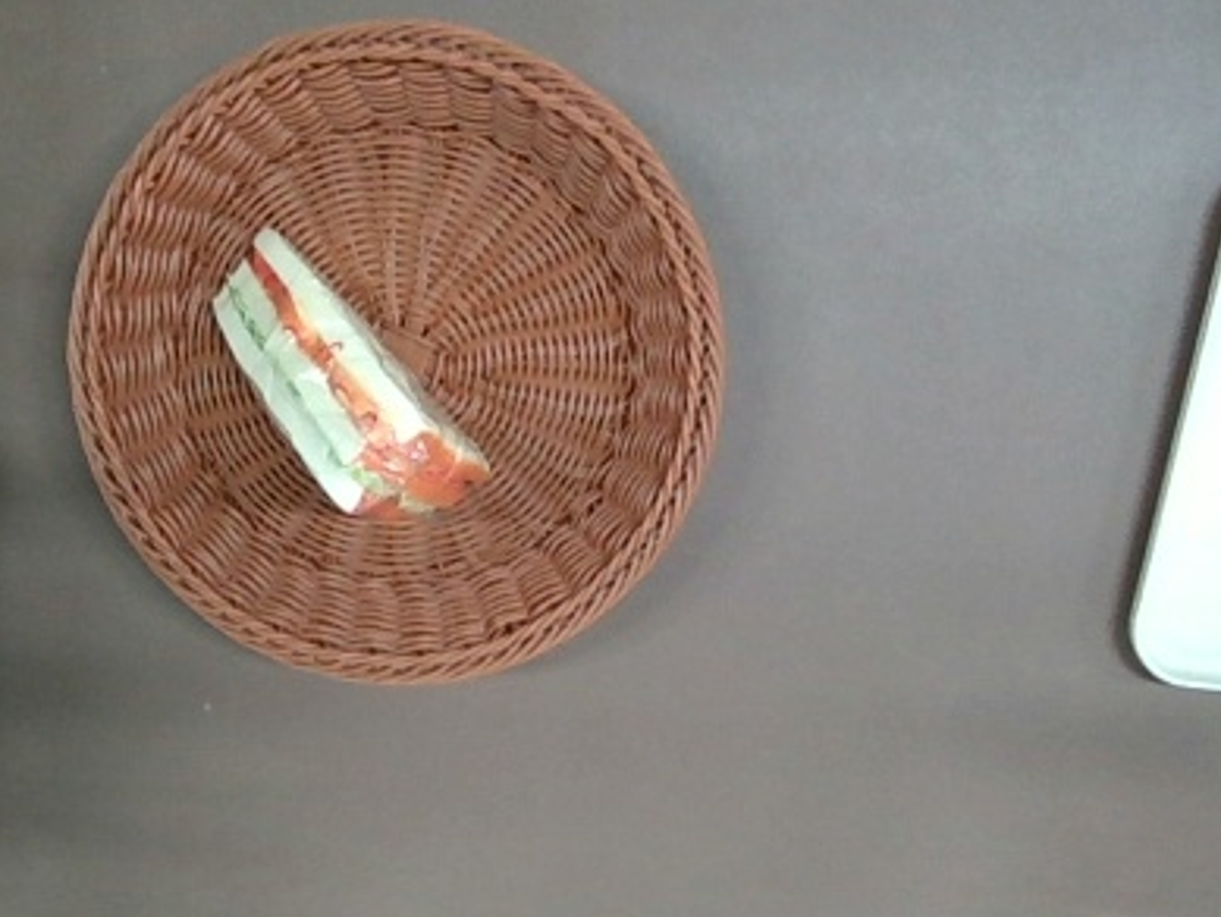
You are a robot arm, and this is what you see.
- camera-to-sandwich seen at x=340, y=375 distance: 19.6 in
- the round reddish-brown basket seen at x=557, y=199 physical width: 11.5 in
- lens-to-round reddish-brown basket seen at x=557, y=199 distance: 22.3 in
